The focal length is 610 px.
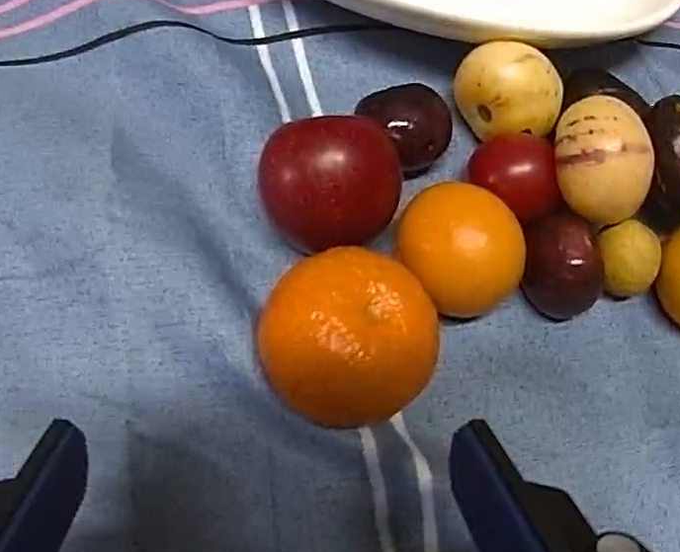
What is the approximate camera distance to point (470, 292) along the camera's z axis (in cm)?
16.4

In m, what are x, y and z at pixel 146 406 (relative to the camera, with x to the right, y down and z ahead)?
(-0.053, 0.036, 0.159)

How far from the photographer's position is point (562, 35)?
0.619ft

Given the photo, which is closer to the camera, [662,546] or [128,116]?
[662,546]

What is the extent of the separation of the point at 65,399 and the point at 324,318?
0.08 m

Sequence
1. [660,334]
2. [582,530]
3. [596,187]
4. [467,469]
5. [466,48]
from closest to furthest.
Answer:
[582,530] < [467,469] < [596,187] < [660,334] < [466,48]

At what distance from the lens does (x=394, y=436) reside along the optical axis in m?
0.17

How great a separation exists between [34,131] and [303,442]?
13.9 centimetres

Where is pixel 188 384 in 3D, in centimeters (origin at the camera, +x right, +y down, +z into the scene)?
(-4.2, 3.0, 16.3)

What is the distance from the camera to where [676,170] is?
179 millimetres

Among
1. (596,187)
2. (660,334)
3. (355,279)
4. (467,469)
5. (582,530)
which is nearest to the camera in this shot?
(582,530)

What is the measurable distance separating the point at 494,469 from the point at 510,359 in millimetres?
86

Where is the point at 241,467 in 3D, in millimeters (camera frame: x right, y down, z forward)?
(-26, 52, 156)

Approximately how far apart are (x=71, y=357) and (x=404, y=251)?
3.93 inches

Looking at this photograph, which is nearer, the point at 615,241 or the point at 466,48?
the point at 615,241

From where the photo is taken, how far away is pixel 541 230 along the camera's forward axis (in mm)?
177

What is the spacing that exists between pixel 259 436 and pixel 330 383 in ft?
0.11

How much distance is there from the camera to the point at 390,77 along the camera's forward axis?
219mm

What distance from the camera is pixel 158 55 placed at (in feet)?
0.67

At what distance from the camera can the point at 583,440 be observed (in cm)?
17.2

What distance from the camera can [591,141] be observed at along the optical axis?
163 mm

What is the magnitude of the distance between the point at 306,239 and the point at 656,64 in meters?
0.19

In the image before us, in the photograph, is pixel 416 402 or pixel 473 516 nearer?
pixel 473 516
